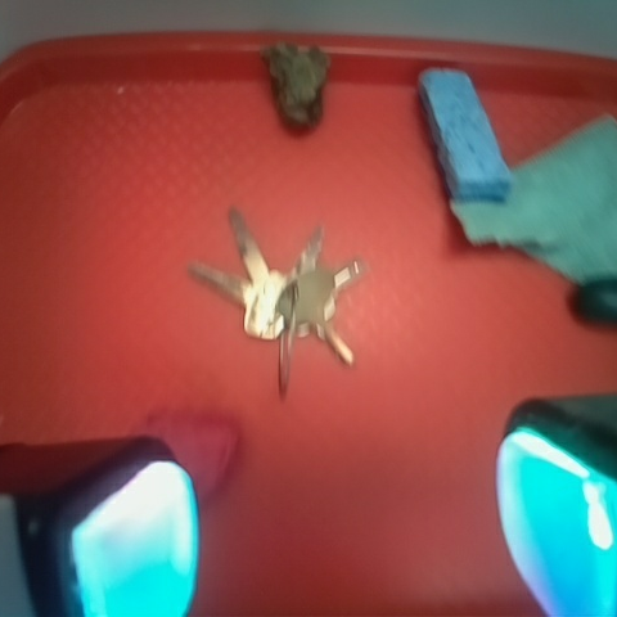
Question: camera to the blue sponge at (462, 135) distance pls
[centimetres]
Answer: About 20.4 centimetres.

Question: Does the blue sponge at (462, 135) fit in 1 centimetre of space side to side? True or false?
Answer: False.

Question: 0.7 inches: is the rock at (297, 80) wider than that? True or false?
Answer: True.

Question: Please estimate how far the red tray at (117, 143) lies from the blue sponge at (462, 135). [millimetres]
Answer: About 174 millimetres.

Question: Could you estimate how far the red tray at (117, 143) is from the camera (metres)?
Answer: About 0.211 metres.

